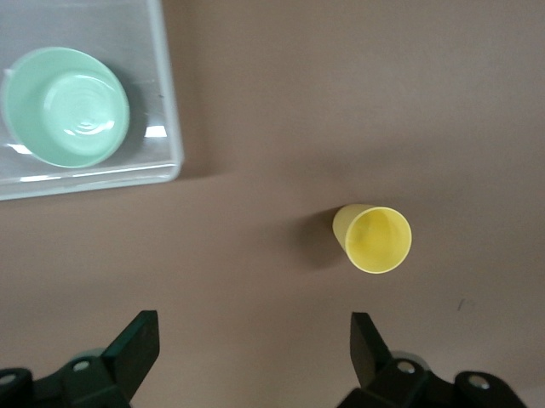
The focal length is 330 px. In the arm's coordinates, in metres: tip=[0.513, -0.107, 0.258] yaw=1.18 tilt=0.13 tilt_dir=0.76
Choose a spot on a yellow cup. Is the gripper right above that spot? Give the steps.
Yellow cup: pixel (373, 234)
Where the gripper would land: (243, 228)
Gap right in the image ≈ 0.166 m
Gap up in the image ≈ -0.011 m
Image right, in the arm's axes = (cos(yaw), sin(yaw)) = (cos(1.18), sin(1.18)) = (0.381, 0.925)
Image up, in the arm's axes = (-sin(yaw), cos(yaw)) = (-0.925, 0.381)
Move = gap right × image right + gap up × image up = 0.166 × (0.381, 0.925) + (-0.011) × (-0.925, 0.381) = (0.073, 0.149) m
Target = tip + move = (0.513, -0.107) + (0.073, 0.149) = (0.586, 0.042) m
Length of the move = √(0.073² + 0.149²) = 0.166 m
Lined up (within 0.02 m)? 0.166 ≥ 0.02, so no
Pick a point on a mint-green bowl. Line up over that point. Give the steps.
Mint-green bowl: pixel (65, 105)
Where the gripper would land: (243, 228)
Gap right in the image ≈ -0.200 m
Gap up in the image ≈ 0.152 m
Image right, in the arm's axes = (cos(yaw), sin(yaw)) = (cos(1.18), sin(1.18)) = (0.381, 0.925)
Image up, in the arm's axes = (-sin(yaw), cos(yaw)) = (-0.925, 0.381)
Move = gap right × image right + gap up × image up = -0.200 × (0.381, 0.925) + 0.152 × (-0.925, 0.381) = (-0.217, -0.127) m
Target = tip + move = (0.513, -0.107) + (-0.217, -0.127) = (0.296, -0.234) m
Length of the move = √((-0.217)² + (-0.127)²) = 0.251 m
Lined up before the move (within 0.02 m)? 0.251 ≥ 0.02, so no
